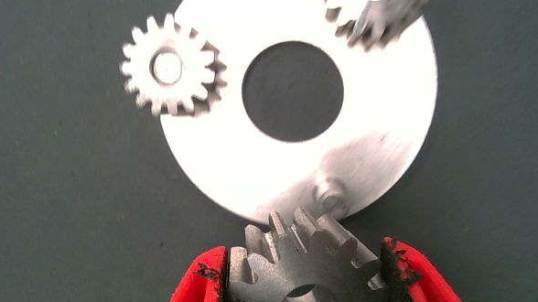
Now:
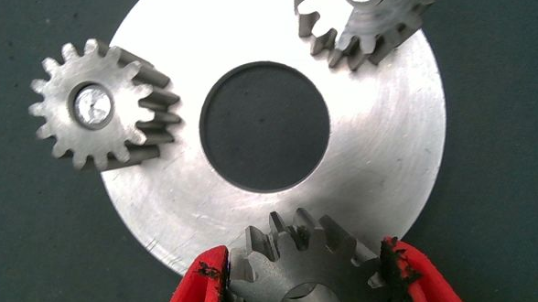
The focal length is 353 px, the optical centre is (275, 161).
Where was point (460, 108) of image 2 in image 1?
[448, 84]
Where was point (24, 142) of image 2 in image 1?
[98, 94]
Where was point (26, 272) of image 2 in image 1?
[96, 199]
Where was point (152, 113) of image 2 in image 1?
[212, 77]
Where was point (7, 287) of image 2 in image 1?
[81, 211]
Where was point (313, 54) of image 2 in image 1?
[335, 33]
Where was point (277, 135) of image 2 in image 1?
[302, 99]
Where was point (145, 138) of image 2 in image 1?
[206, 95]
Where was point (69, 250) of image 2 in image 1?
[131, 183]
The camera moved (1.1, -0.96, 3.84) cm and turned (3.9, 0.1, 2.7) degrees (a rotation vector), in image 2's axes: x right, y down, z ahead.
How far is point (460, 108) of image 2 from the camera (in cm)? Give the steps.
Match in image 1: (448, 84)
Lens distortion: small
Corrected for the turn = (448, 84) rotated by (-3.9, -0.1, -2.7) degrees = (442, 101)
Disparity in x = 442 - 460 = -18 px
Pixels from centre = 442 - 275 = 167 px
Depth = (focal length * move right - pixels from centre * move ahead) / disparity = (353 * 1.1 - 167 * 3.84) / (-18) = (388.3 - 641.28) / (-18) = -252.98 / (-18) = 14.1 cm
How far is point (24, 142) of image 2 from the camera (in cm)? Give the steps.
Match in image 1: (98, 94)
Lens distortion: small
Corrected for the turn = (98, 94) rotated by (-3.9, -0.1, -2.7) degrees = (97, 127)
Disparity in x = 97 - 24 = 73 px
Pixels from centre = 97 - 275 = -178 px
Depth = (focal length * move right - pixels from centre * move ahead) / disparity = (353 * 1.1 - (-178) * 3.84) / 73 = (388.3 - (-683.52)) / 73 = 1071.82 / 73 = 14.7 cm
